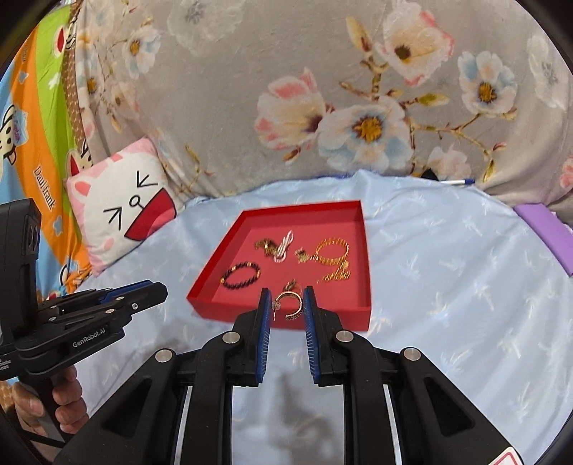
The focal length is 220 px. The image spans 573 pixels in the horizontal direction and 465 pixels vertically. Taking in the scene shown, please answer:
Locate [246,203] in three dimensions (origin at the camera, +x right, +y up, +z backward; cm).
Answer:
(-10.6, 9.5, -55.6)

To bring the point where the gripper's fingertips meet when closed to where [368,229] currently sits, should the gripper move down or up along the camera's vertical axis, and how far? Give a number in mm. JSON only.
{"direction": "up", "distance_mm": 56}

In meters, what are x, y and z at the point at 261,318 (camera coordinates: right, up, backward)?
(-0.012, -0.035, -0.095)

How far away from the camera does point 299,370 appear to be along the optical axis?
218 millimetres

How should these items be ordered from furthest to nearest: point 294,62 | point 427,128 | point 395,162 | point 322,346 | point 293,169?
point 293,169
point 395,162
point 427,128
point 294,62
point 322,346

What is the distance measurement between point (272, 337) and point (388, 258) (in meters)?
0.210

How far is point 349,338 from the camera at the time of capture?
74 mm

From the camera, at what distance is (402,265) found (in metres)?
0.306

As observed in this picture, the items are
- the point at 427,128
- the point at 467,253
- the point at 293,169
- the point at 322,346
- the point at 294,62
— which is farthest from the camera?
the point at 293,169

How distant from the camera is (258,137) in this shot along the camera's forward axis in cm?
50.5

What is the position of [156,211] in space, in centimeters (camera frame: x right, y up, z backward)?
(-38.6, 8.6, -56.8)

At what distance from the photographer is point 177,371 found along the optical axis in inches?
2.41

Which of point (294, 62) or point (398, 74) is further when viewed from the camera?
point (294, 62)

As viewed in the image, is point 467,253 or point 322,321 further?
point 467,253

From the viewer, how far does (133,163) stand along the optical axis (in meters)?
0.537

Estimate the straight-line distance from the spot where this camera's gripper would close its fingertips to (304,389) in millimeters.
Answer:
142

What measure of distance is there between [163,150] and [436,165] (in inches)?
31.59

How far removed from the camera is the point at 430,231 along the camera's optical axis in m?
0.334

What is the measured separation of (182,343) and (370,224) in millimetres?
377

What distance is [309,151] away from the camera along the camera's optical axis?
508 millimetres

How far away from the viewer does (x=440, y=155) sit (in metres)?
0.408

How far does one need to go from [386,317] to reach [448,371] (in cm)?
11.0

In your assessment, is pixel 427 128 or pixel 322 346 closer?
pixel 322 346

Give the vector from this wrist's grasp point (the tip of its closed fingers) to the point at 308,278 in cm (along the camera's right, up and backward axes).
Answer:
(3.0, -2.2, -20.4)

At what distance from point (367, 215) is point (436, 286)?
0.646 ft

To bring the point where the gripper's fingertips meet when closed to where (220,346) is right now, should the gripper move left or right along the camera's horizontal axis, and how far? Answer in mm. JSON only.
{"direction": "left", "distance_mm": 26}

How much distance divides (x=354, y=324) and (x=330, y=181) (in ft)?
1.259
